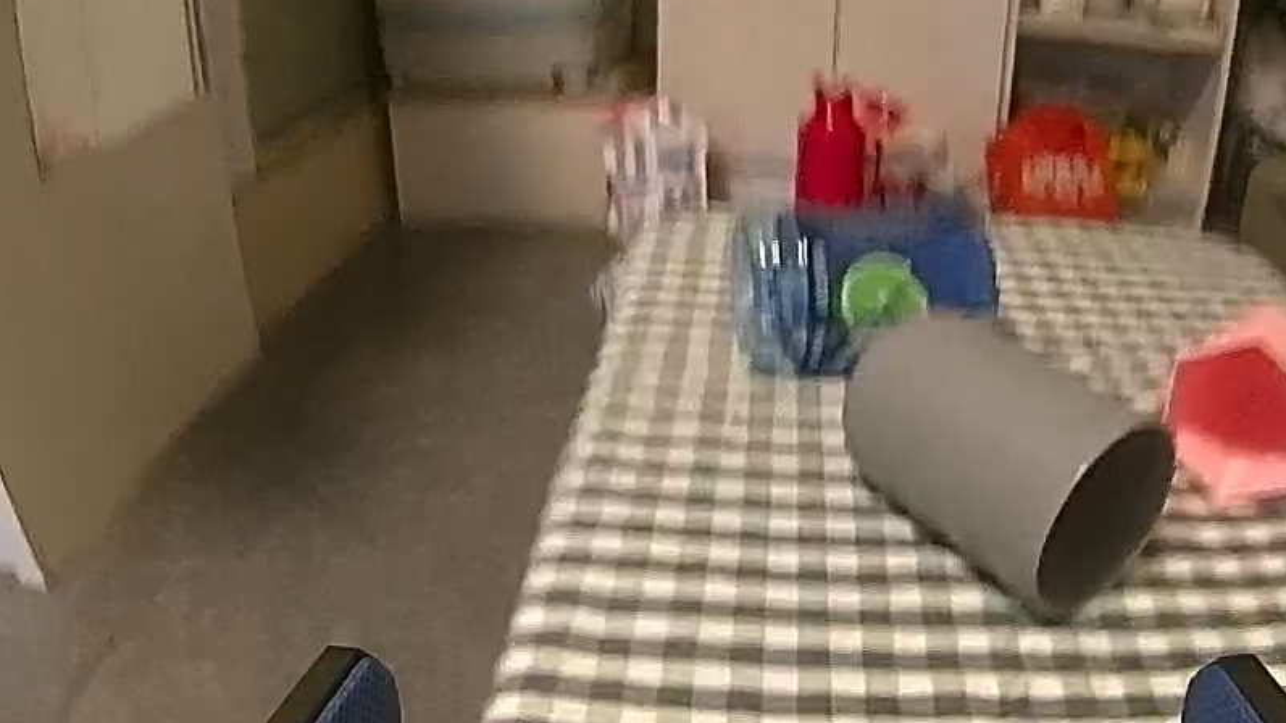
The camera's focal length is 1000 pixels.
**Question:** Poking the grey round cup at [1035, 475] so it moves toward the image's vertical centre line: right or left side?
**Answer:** Right

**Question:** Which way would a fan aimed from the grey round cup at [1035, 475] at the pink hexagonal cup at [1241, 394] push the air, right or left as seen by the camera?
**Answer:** Right

